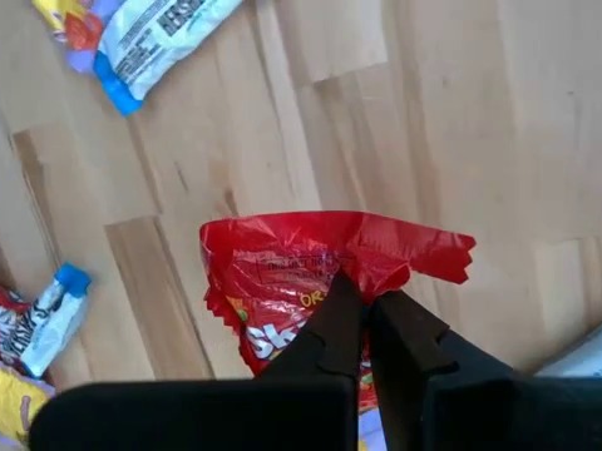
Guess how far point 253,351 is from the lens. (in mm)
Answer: 121 mm, roughly.
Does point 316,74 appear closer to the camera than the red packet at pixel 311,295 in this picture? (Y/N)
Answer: N
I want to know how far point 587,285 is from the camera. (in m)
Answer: I'd estimate 0.16 m.
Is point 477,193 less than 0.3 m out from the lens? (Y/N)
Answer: Y
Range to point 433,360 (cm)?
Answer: 6 cm, roughly.
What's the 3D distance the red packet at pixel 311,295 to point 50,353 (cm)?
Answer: It comes to 23 cm.
